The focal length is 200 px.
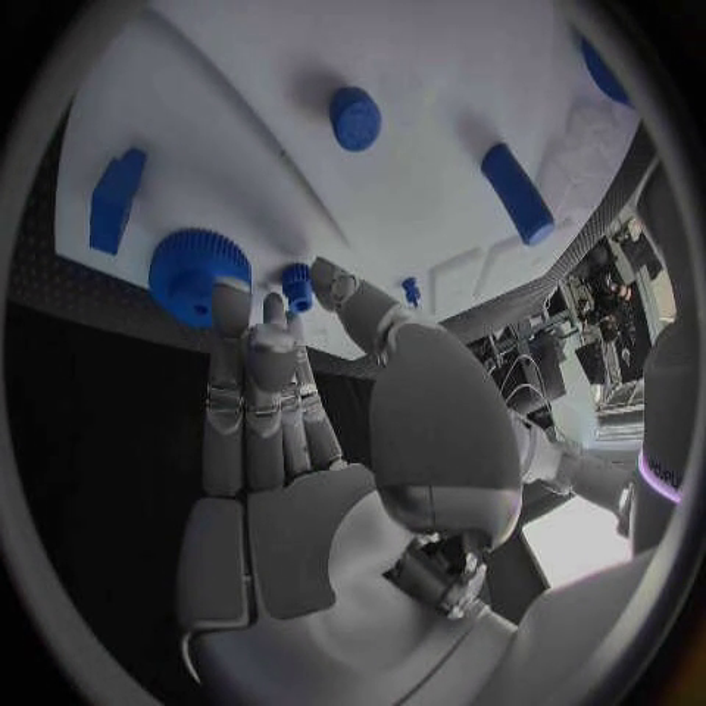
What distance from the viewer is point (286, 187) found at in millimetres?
74

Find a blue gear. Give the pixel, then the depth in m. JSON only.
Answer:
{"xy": [199, 271], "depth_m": 0.079}

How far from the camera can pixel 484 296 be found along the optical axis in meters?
0.25

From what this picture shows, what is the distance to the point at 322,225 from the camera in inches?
3.90

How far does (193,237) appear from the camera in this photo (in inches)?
2.82

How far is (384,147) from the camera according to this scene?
0.06 m

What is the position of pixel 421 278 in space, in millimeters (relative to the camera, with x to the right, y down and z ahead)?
(69, -55, 174)

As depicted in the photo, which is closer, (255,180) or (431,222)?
(255,180)

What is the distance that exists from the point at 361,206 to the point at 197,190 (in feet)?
0.24

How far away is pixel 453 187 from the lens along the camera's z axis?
83 millimetres

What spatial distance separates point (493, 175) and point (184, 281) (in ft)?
0.49

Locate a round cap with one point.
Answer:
(353, 119)

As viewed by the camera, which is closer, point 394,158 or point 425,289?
point 394,158

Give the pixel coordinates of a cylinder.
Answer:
(518,193)

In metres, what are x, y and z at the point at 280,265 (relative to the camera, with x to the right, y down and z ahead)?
(-0.042, -0.044, 0.117)

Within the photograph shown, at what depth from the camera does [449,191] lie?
85 millimetres

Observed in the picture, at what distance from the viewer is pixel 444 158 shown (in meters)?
0.07

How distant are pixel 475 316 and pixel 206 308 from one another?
1.396ft

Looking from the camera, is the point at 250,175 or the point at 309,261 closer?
the point at 250,175

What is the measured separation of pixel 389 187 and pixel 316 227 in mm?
41

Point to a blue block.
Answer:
(116, 199)
